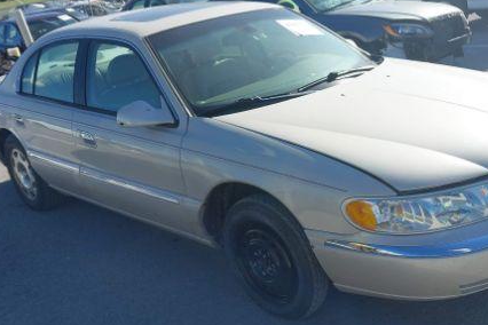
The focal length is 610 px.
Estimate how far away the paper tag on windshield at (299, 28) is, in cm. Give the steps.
Opposite edges: (280, 26), (322, 31)
Real size: about 31.1 cm
Apparent size = sqrt((322 - 280)^2 + (31 - 26)^2) = 42 px
Depth = focal length * real size / apparent size = 610 * 31.1 / 42 = 451.7 cm
